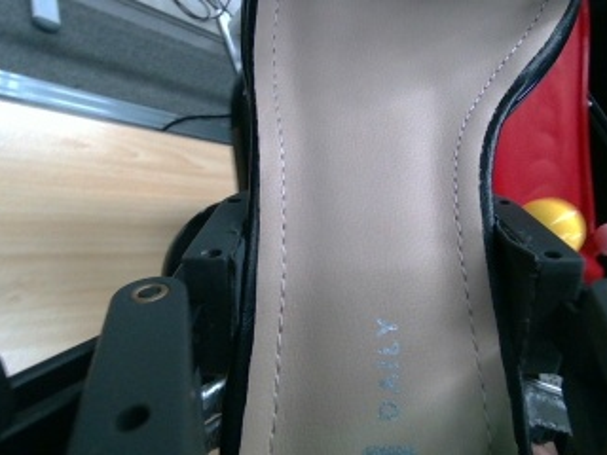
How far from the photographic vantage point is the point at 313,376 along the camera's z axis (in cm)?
8.1

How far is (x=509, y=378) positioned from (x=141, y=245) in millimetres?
412

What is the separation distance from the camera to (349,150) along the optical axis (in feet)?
0.304

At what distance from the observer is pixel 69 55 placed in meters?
1.319

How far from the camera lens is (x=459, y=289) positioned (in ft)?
0.272

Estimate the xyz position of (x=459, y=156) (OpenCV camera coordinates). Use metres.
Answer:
(0.035, -0.016, 0.090)

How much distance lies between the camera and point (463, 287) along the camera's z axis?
83 millimetres

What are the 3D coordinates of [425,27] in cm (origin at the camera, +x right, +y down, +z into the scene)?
(3.0, -4.8, 9.7)

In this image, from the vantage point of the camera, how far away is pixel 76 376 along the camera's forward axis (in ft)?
0.236

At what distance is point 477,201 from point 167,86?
1.632 metres

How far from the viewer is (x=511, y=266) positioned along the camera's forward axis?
79 millimetres

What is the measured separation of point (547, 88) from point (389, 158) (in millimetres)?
370

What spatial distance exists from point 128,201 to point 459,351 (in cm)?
43.0

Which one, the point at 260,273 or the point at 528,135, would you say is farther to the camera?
the point at 528,135

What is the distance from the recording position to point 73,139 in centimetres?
44.4

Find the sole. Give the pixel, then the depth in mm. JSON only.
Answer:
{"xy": [368, 190], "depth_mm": 90}

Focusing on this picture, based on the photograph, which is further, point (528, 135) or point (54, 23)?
point (54, 23)
